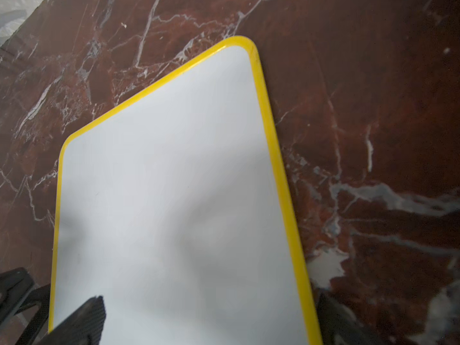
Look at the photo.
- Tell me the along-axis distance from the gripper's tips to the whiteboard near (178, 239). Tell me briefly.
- I'd say 4.6cm.
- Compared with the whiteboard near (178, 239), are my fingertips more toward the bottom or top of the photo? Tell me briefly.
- The fingertips are closer to the bottom edge than the whiteboard near (178, 239).
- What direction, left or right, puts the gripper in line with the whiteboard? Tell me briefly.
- Left, no doubt.
